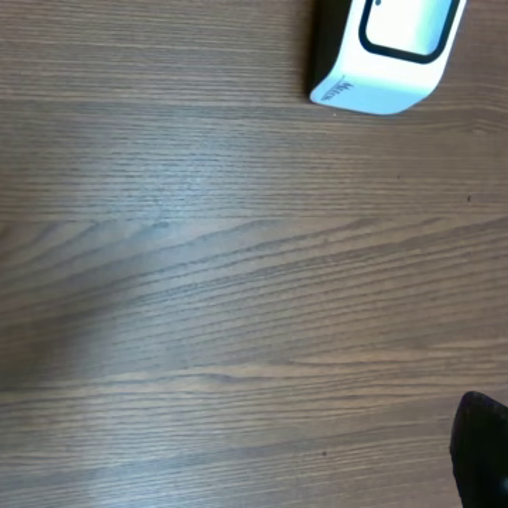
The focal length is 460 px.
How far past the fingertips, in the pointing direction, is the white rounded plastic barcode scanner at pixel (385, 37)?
290 millimetres forward.
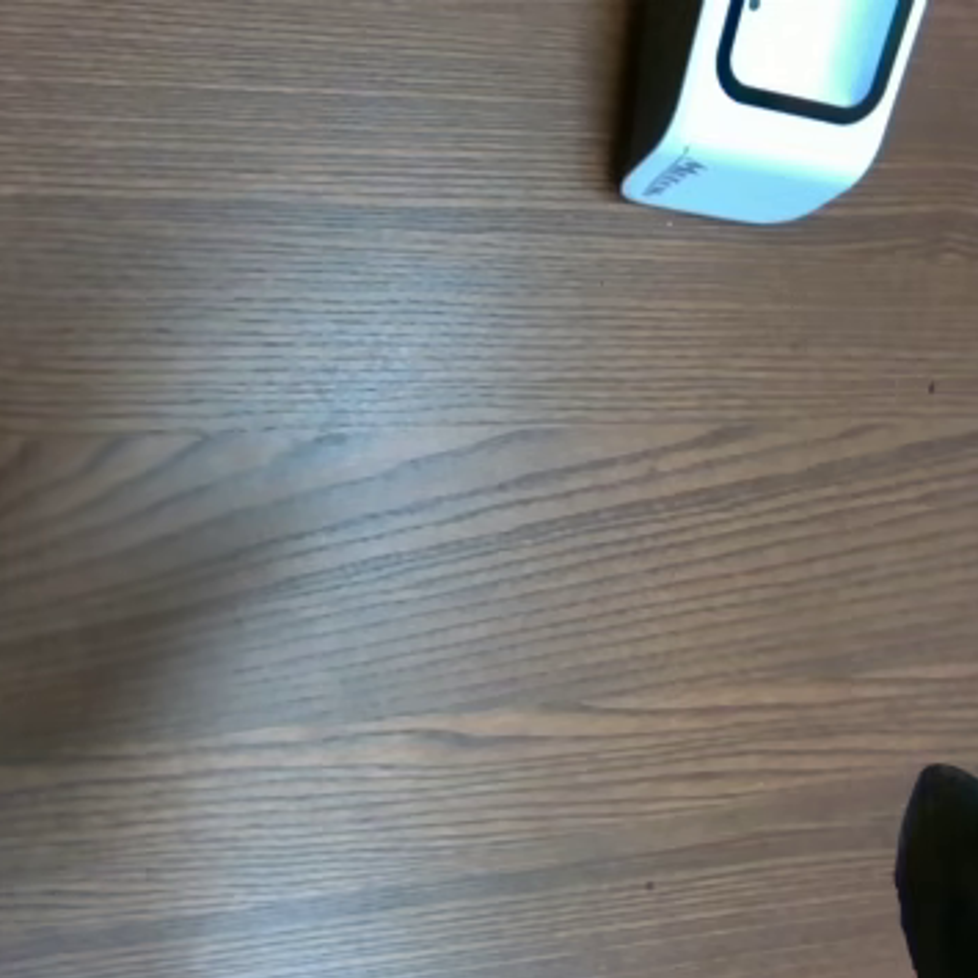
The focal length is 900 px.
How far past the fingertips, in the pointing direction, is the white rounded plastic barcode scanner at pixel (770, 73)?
290 millimetres forward.
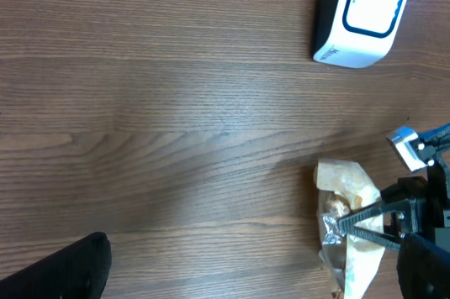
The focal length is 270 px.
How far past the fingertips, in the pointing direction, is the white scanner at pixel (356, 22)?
289 millimetres forward.
